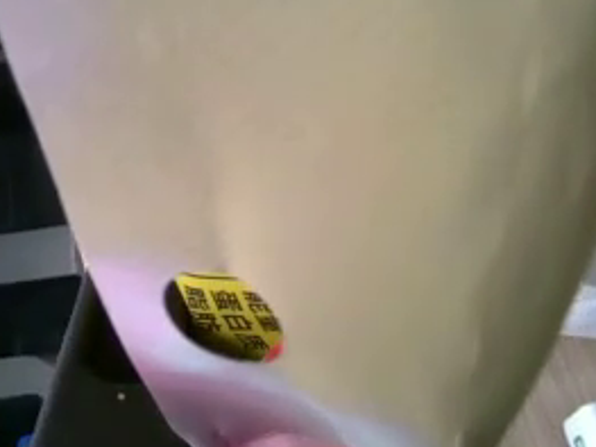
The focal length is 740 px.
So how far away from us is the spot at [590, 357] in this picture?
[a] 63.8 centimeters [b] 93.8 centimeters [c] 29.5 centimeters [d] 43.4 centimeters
a

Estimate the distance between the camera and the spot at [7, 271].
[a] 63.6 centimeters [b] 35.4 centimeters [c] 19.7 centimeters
a

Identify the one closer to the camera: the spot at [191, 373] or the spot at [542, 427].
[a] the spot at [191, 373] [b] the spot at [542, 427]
a

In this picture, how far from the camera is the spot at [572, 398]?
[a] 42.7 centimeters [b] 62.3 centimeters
b

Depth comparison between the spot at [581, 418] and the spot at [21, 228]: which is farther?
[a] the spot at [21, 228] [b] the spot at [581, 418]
a

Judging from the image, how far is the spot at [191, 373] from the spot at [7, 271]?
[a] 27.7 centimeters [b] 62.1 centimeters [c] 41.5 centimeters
b

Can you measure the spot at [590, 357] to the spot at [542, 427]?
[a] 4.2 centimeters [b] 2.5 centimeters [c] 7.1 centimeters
c

